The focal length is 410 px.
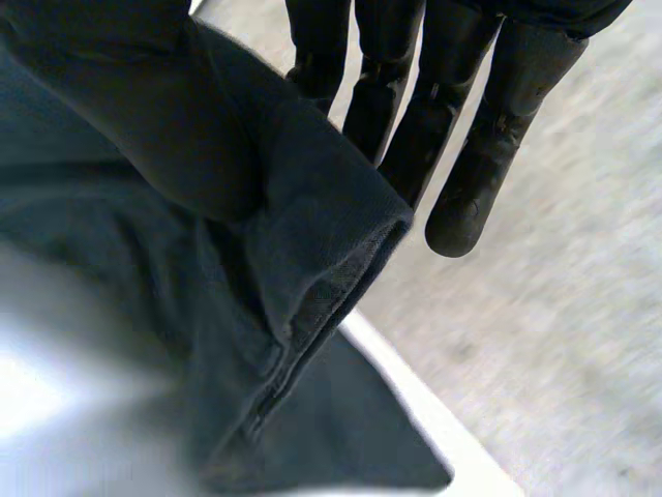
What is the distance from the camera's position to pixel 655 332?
1.450ft

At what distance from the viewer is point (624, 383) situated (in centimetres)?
44.8

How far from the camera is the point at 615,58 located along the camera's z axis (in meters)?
0.491

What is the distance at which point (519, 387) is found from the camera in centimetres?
49.0

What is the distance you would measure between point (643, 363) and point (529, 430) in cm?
14.5

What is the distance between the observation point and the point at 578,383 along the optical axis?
0.465 m

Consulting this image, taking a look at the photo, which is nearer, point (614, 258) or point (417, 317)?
point (614, 258)

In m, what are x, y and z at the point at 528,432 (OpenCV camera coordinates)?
(0.239, 0.222, 0.481)

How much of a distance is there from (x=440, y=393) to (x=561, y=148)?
34.6cm

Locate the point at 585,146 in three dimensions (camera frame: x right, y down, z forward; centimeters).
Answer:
(31.5, -12.0, 49.3)

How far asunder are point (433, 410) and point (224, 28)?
0.750m

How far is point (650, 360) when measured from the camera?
44.1 cm

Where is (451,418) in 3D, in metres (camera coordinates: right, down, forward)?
(0.158, 0.221, 0.518)

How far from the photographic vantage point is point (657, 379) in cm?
43.6

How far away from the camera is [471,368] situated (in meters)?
0.516

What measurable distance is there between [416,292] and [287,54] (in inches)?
18.21

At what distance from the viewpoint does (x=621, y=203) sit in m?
0.470

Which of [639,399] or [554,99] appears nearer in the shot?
[639,399]

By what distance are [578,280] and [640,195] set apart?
0.118m

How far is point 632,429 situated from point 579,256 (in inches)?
7.65
